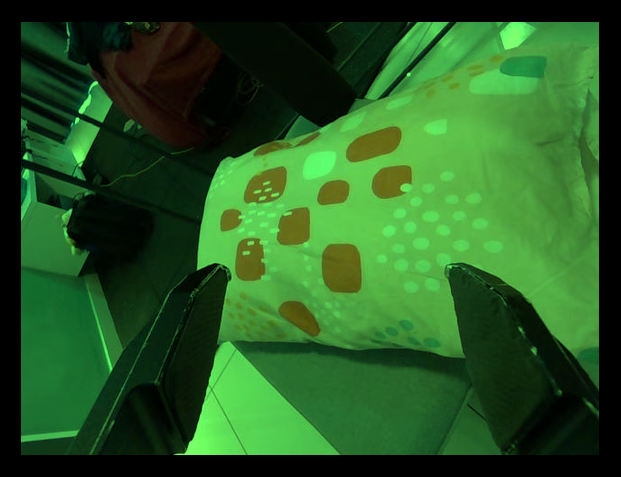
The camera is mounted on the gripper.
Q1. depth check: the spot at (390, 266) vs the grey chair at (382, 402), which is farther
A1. the grey chair at (382, 402)

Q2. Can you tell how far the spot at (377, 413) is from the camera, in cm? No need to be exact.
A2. ~56 cm

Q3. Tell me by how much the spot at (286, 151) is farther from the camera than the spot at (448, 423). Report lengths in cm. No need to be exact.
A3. ~12 cm

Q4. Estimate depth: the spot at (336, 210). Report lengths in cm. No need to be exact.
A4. ~50 cm

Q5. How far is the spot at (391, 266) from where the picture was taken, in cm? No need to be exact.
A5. ~43 cm

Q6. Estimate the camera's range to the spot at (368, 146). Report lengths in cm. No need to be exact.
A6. ~51 cm

